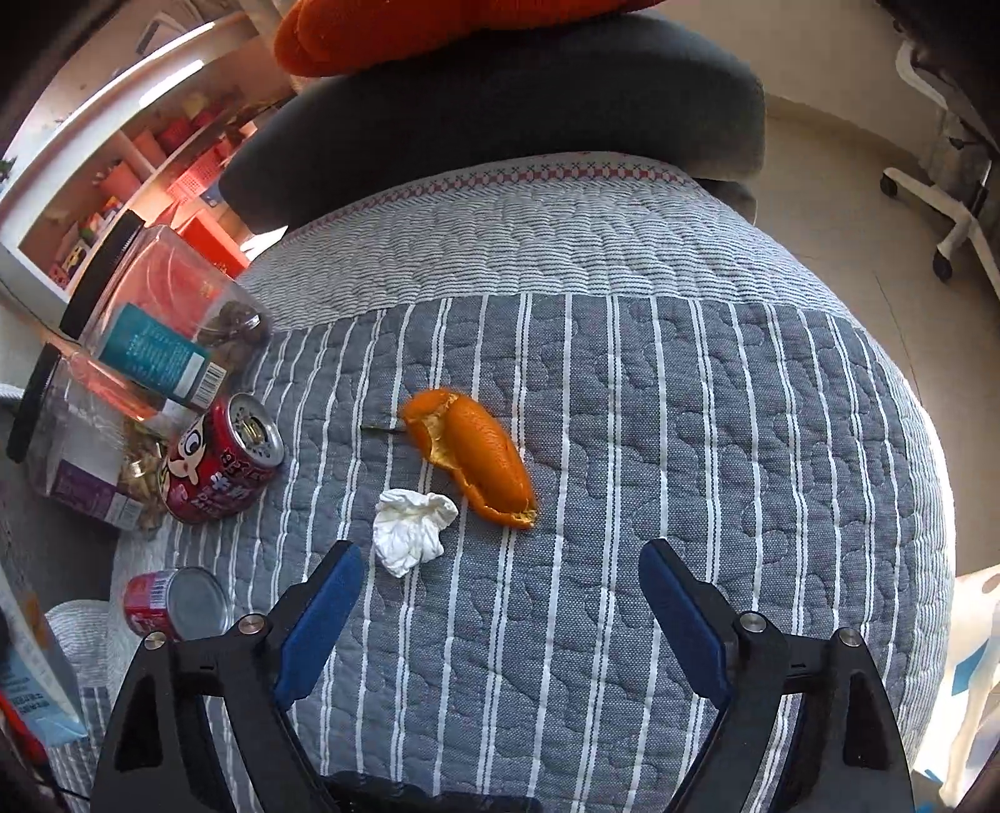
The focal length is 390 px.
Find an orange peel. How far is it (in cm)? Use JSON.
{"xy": [475, 457], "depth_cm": 15.5}
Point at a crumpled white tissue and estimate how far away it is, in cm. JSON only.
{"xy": [413, 529], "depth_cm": 15.3}
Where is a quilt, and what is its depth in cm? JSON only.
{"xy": [719, 438], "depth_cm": 14.5}
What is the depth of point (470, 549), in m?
0.160
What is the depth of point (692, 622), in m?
0.074
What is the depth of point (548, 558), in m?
0.150
